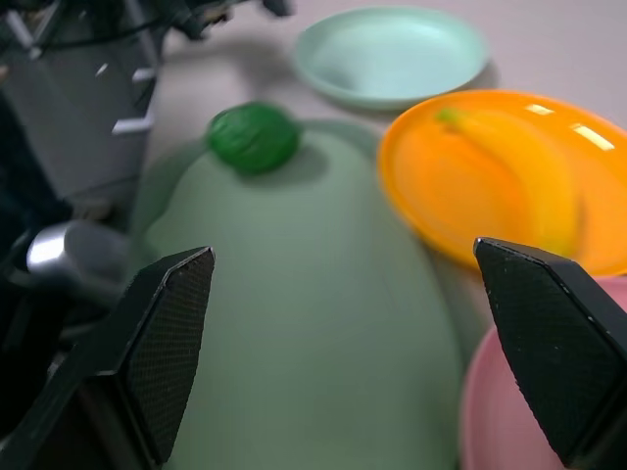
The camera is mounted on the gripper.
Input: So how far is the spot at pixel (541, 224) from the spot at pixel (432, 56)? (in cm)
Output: 24.0 cm
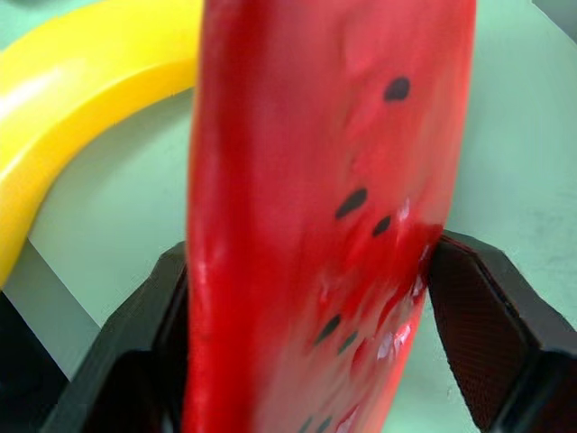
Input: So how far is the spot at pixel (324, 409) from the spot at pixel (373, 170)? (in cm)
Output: 4.9 cm
